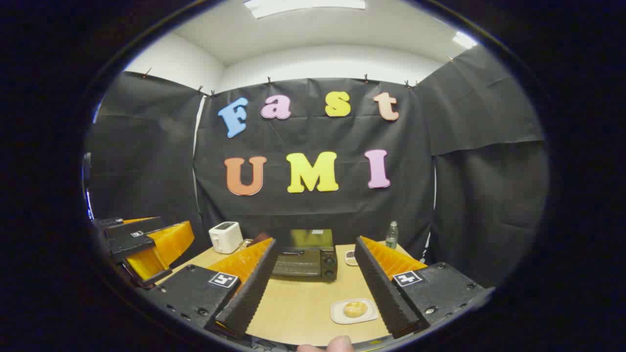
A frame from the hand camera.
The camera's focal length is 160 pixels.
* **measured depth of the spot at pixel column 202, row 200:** 89 centimeters
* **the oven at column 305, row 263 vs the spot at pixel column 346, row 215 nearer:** the oven at column 305, row 263
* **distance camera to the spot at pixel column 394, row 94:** 105 centimeters
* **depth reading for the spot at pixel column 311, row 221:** 100 centimeters
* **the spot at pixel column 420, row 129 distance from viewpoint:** 99 centimeters
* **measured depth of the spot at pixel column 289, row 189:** 104 centimeters
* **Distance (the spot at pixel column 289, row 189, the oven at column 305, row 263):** 62 centimeters
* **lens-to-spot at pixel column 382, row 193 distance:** 100 centimeters
